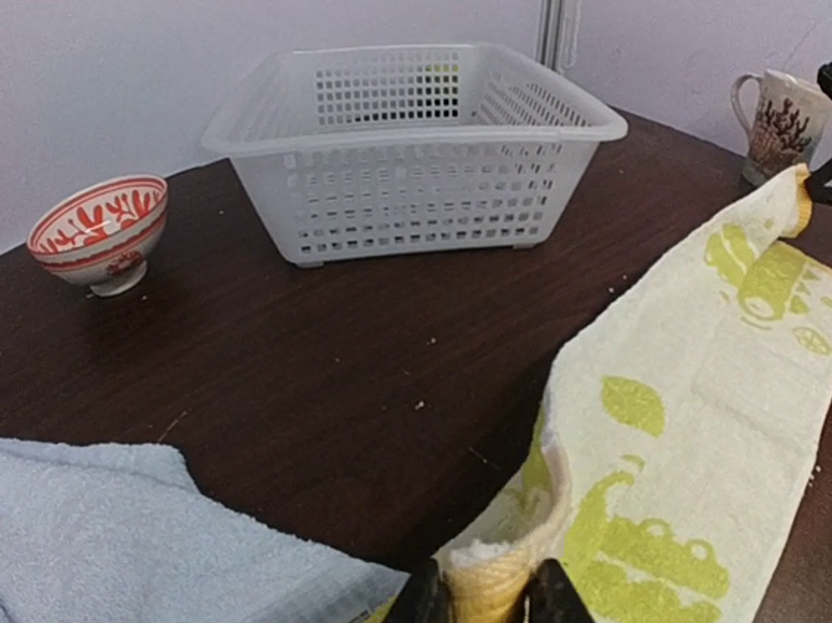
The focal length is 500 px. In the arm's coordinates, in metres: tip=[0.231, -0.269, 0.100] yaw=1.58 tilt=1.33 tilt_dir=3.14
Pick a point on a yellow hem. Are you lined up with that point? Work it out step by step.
Yellow hem: pixel (493, 597)
Where the gripper would land if lowered vertically: (488, 580)
Offset right in the image ≈ 0.000 m
Offset up in the image ≈ -0.008 m
Image right, in the arm's axes = (cos(yaw), sin(yaw)) = (cos(1.58), sin(1.58)) = (-0.009, 1.000)
Image up, in the arm's axes = (-sin(yaw), cos(yaw)) = (-1.000, -0.009)
Move = offset right × image right + offset up × image up = 0.000 × (-0.009, 1.000) + (-0.008) × (-1.000, -0.009) = (0.008, 0.000) m
New position = tip + move = (0.231, -0.269) + (0.008, 0.000) = (0.239, -0.269) m
Distance to move = √(0.008² + 0.000²) = 0.008 m
Lined up (within 0.02 m)? 0.008 < 0.02, so yes
